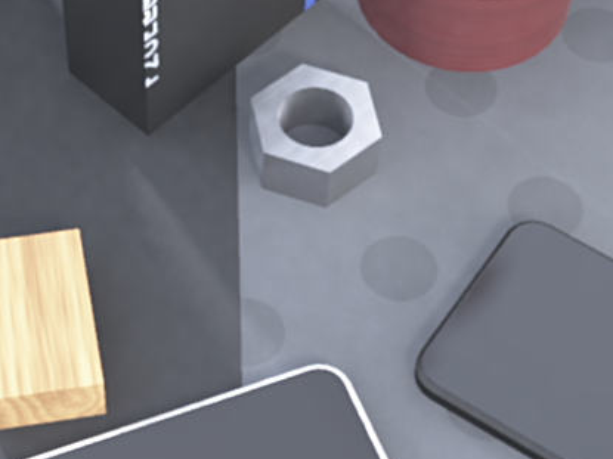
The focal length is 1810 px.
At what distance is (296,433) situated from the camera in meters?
0.535

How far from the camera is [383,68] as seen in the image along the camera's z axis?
24.57 inches

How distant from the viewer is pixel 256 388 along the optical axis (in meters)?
0.542

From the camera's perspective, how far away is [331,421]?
0.537 m

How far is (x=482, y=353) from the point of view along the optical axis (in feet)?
1.817

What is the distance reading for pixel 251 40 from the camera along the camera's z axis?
617mm

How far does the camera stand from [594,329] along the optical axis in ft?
1.839

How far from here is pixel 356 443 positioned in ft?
1.751
